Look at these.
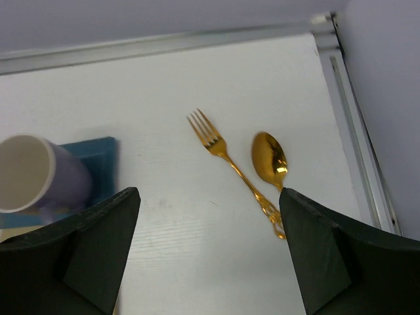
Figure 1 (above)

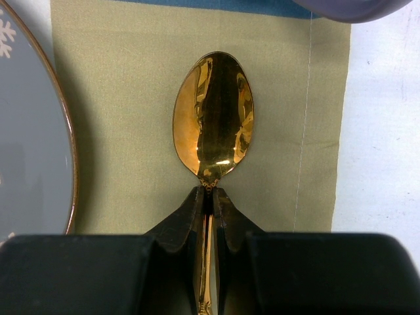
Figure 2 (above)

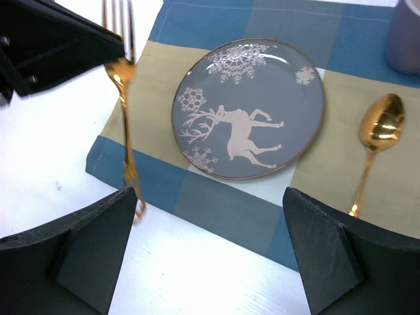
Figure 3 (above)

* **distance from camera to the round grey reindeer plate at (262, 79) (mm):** 369
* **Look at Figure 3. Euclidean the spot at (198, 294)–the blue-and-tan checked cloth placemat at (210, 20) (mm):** 423
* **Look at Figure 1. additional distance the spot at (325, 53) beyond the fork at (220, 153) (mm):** 53
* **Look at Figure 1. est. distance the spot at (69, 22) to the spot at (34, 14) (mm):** 45
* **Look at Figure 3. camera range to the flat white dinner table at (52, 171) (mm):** 463
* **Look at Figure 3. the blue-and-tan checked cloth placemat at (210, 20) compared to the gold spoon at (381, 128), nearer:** gold spoon
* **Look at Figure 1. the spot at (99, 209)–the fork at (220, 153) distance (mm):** 259
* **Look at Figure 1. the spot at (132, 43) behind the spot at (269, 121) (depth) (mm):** 63
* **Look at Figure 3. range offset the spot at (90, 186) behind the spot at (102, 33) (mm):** 223
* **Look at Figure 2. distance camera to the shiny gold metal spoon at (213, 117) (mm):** 127
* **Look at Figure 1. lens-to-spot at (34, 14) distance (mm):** 373
